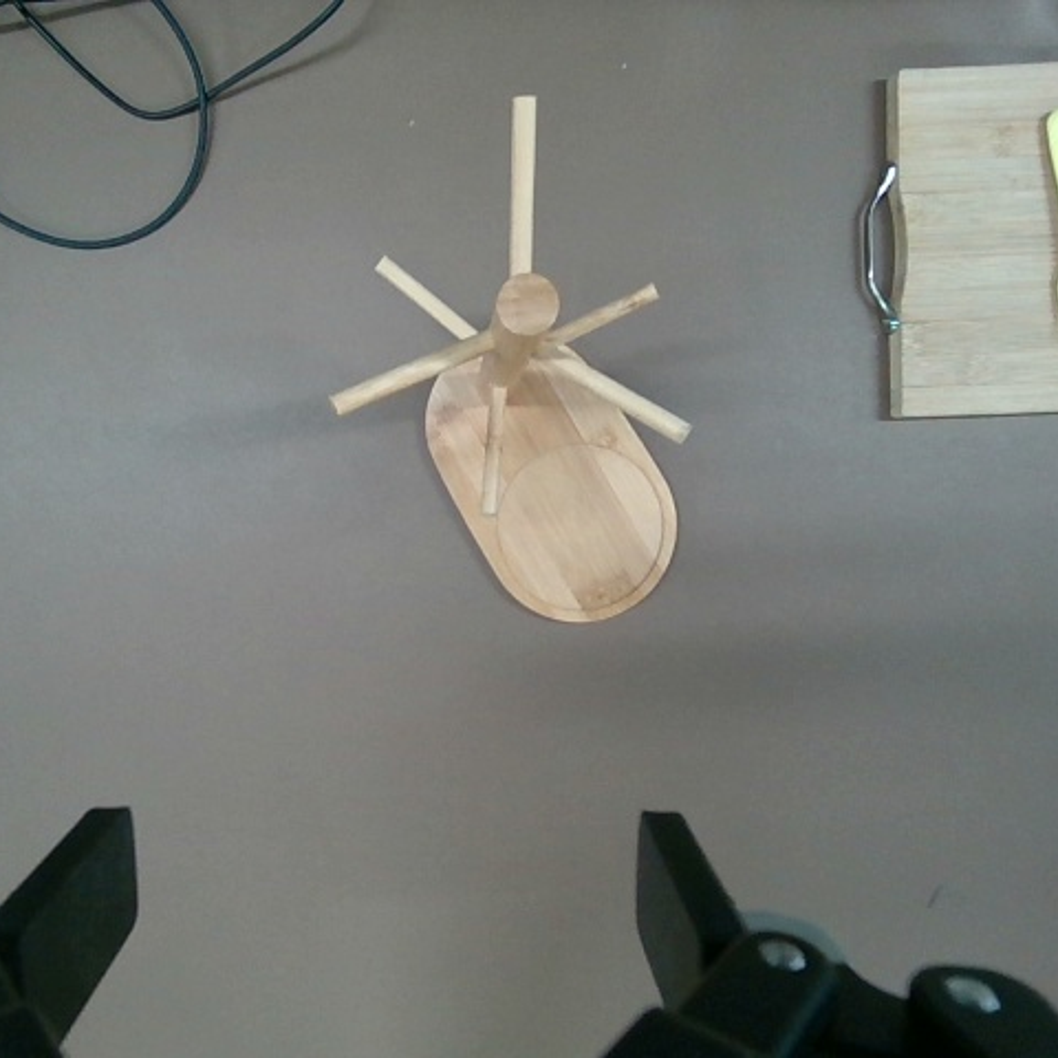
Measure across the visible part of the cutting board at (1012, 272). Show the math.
True span ≈ 23.7 cm
Opposite edges: (1012, 67), (1012, 413)
Span in the image = 413 − 67 = 346 px
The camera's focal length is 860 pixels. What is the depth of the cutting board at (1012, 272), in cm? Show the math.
Depth = focal length × true span / span in the image = 860 × 23.7 / 346 = 58.9 cm
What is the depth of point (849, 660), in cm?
62.4
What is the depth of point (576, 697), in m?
0.628
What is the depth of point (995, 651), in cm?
62.3
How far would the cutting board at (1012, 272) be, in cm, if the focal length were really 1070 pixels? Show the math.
Depth = focal length × true span / span in the image = 1070 × 23.7 / 346 = 73.3 cm
